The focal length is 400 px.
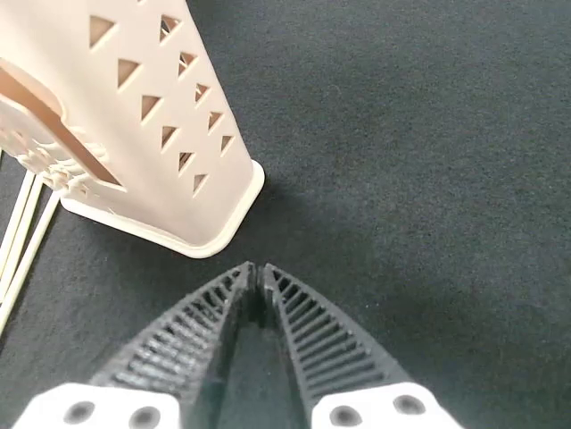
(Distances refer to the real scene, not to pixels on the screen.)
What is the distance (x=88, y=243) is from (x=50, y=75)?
13.0 cm

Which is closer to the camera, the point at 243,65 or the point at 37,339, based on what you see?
the point at 37,339

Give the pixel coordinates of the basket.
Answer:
[151, 124]

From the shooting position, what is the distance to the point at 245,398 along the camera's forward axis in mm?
168

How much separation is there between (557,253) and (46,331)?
0.808 feet

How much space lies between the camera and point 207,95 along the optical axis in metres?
0.183

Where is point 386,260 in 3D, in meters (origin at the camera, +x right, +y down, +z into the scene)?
(0.048, 0.024, 0.183)

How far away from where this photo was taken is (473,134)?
20.3cm

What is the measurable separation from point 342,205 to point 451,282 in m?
0.062

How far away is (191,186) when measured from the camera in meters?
0.183

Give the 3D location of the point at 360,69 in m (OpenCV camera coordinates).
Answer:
(0.049, -0.084, 0.249)

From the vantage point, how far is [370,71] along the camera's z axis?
24.6 centimetres

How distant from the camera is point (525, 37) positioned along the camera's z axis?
0.740 feet

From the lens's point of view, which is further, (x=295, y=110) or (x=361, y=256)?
(x=295, y=110)

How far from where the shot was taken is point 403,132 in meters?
0.216

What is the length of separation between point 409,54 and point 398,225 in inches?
4.58

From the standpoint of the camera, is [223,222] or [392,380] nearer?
[392,380]

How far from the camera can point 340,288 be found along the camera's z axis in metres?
0.182
